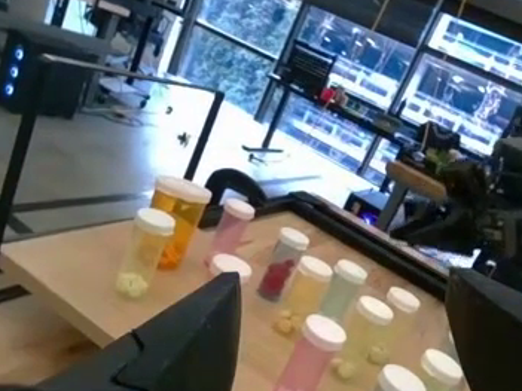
(1) How far does the white cap at (402, 384) sit from the gripper fingertips? No need to be exact.
Solution: The separation between the fingertips and the white cap at (402, 384) measures 19 centimeters.
(2) Along the tool's pointing axis, how far past the tip is the small bottle at (321, 335)? No need to be exact.
Solution: Ignoring sideways offset, the small bottle at (321, 335) is ahead of the fingertips along the approach axis by 14 centimeters.
